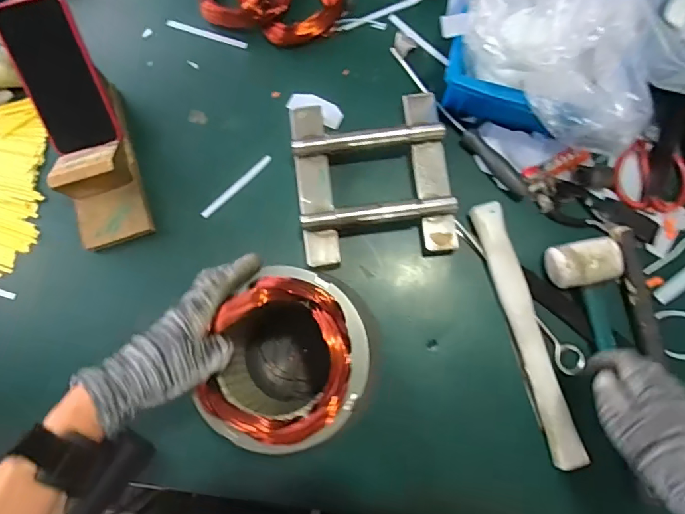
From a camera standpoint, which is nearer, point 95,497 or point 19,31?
point 95,497

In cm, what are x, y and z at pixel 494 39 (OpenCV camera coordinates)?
(15.1, -21.7, 47.4)

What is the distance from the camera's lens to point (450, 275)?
0.56 metres

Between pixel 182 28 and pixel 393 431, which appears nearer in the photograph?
pixel 393 431

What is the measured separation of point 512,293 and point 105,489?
432 millimetres

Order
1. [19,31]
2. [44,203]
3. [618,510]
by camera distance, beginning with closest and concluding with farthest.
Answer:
[618,510] < [19,31] < [44,203]

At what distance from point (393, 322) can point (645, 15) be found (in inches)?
16.46

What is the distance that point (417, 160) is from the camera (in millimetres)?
563

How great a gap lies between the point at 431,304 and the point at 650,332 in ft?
0.78

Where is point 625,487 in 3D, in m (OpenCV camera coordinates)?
(0.282, 0.229, 0.473)

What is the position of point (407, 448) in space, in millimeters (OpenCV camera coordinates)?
(73, 217, 539)

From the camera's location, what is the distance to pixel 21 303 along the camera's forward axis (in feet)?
1.85

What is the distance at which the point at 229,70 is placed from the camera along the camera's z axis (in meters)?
0.61

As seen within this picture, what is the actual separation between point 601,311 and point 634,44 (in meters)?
0.28

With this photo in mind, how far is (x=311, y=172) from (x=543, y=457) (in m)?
0.41

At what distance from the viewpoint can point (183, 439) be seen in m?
0.53

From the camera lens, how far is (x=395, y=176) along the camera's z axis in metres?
0.59

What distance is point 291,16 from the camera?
0.61 metres

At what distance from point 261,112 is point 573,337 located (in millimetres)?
460

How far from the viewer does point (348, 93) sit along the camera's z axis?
0.60 m

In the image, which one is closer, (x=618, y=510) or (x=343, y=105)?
(x=618, y=510)

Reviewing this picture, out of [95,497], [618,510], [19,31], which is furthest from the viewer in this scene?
[19,31]

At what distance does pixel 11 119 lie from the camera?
0.59 m
